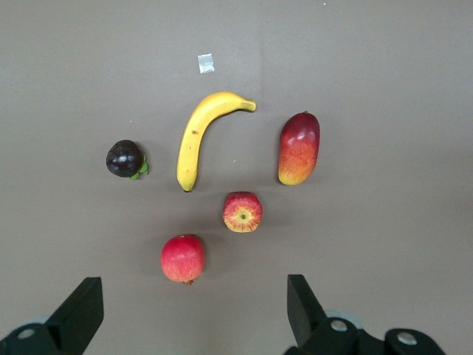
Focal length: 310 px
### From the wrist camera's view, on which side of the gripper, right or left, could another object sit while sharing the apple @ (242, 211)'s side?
Right

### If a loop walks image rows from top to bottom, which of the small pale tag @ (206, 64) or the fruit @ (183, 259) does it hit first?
The small pale tag

